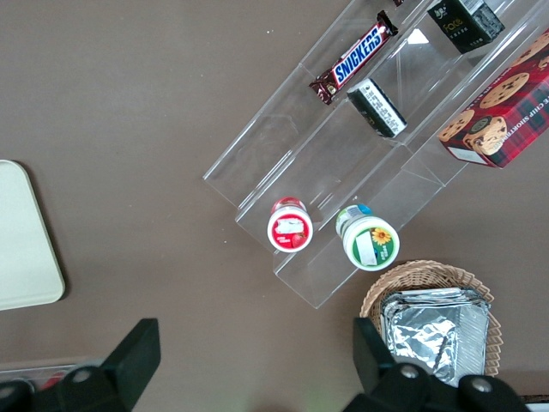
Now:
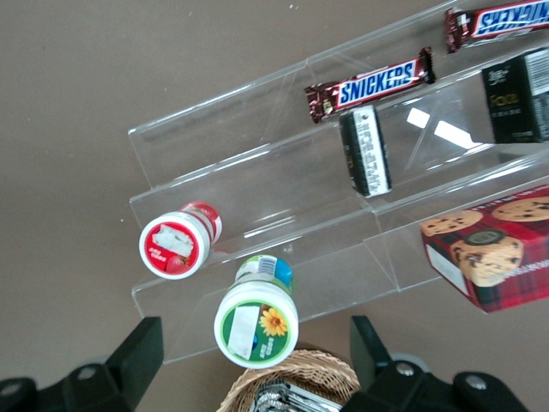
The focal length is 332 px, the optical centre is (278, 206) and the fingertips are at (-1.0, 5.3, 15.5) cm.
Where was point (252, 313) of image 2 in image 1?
[366, 237]
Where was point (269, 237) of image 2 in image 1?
[340, 197]
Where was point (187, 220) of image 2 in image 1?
[290, 209]
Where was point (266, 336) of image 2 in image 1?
[380, 246]
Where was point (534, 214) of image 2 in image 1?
[505, 94]
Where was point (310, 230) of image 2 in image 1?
[368, 177]
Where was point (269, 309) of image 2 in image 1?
[375, 229]
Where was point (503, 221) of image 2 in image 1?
[487, 108]
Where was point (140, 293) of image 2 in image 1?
[281, 271]
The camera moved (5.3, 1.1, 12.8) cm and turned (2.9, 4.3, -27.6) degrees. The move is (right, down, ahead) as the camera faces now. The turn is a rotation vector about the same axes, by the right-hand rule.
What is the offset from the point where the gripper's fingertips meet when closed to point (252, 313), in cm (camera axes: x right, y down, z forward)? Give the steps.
Match in image 1: (366, 237)
Lens distortion: small
Without the rotation = (366, 237) rotated by (-2.9, -4.3, 27.6) degrees = (313, 284)
Parallax in x = 313 - 252 = 61 px
Pixels from centre = 313 - 278 = 35 px
Depth = (focal length * move right - pixels from centre * move ahead) / parallax = (332 * 5.3 - 35 * 12.8) / 61 = (1759.6 - 448) / 61 = 1311.6 / 61 = 21.5 cm
Right of the camera = (x - centre x) * depth / focal length = (252 - 278) * 21.5 / 332 = -1.7 cm
Down from the camera = (y - centre y) * depth / focal length = (313 - 206) * 21.5 / 332 = 6.9 cm
Offset = (right, down, depth) - fingertips = (-1.7, 6.9, 21.5) - (-1.0, 5.3, 15.5) = (-0.7, 1.6, 6.0) cm
Between the fingers? no
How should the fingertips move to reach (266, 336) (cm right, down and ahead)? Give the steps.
Match in image 1: (380, 246)
Lens distortion: small
Without the rotation = (380, 246) rotated by (-2.9, -4.3, 27.6) degrees = (322, 298)
Parallax in x = 322 - 266 = 56 px
Pixels from centre = 322 - 278 = 44 px
Depth = (focal length * move right - pixels from centre * move ahead) / parallax = (332 * 5.3 - 44 * 12.8) / 56 = (1759.6 - 563.2) / 56 = 1196.4 / 56 = 21.4 cm
Right of the camera = (x - centre x) * depth / focal length = (266 - 278) * 21.4 / 332 = -0.8 cm
Down from the camera = (y - centre y) * depth / focal length = (336 - 206) * 21.4 / 332 = 8.4 cm
Offset = (right, down, depth) - fingertips = (-0.8, 8.4, 21.4) - (-1.0, 5.3, 15.5) = (0.2, 3.1, 5.9) cm
Between the fingers? no
